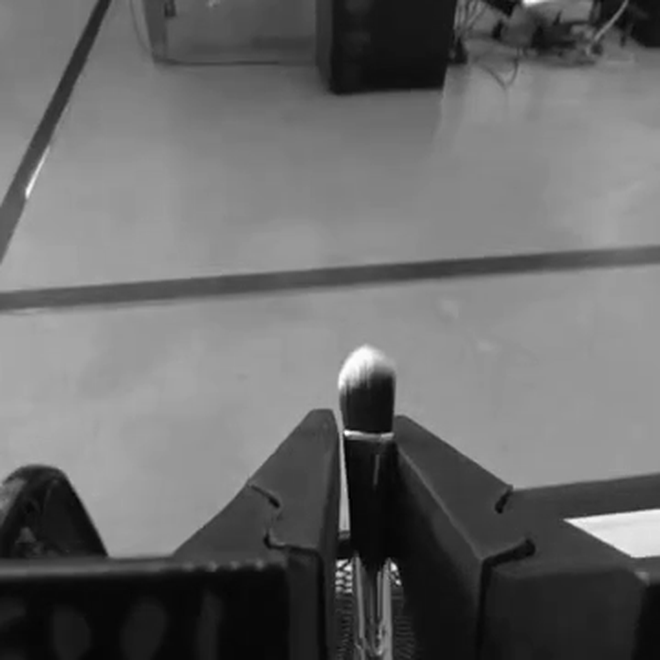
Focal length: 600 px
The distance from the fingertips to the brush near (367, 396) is 18 millimeters.
